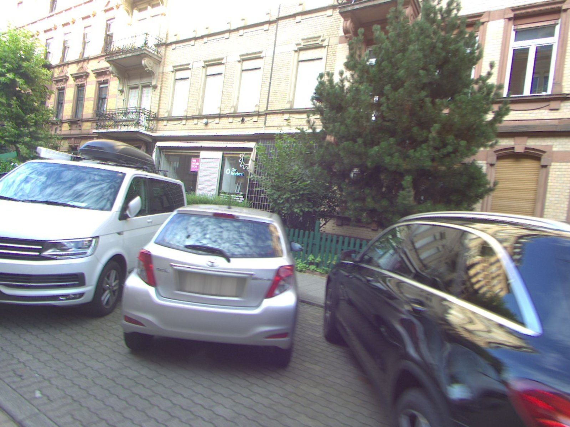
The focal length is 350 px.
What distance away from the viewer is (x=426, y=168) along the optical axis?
7295 mm

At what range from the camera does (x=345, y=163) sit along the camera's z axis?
8186 mm

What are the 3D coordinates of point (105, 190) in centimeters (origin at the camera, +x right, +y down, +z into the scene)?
(-373, -45, 735)

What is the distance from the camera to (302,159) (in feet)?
29.6

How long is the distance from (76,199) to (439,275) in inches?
224

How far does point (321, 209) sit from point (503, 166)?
5417mm

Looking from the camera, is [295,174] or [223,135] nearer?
[295,174]

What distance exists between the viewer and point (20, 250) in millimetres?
3717

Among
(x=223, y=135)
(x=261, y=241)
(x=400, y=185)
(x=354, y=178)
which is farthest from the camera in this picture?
(x=223, y=135)

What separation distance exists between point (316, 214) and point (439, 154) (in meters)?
3.65

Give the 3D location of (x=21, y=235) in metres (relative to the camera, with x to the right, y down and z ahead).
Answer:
(-2.76, 0.22, 3.69)

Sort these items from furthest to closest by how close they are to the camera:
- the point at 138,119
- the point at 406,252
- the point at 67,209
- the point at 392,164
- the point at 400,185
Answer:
the point at 138,119, the point at 400,185, the point at 392,164, the point at 67,209, the point at 406,252

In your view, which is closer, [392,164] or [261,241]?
[261,241]

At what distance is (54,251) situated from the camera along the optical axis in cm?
374

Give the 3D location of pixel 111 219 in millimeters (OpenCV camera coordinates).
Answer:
(-2160, 70, 4390)

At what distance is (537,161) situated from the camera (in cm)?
960

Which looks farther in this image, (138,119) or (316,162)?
(138,119)

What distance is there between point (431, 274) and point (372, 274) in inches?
34.1

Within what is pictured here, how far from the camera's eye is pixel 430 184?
8313 millimetres

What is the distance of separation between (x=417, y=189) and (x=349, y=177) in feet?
5.64

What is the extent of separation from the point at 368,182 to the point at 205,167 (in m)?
9.34

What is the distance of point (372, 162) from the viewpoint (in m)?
7.48

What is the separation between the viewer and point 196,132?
1587 centimetres
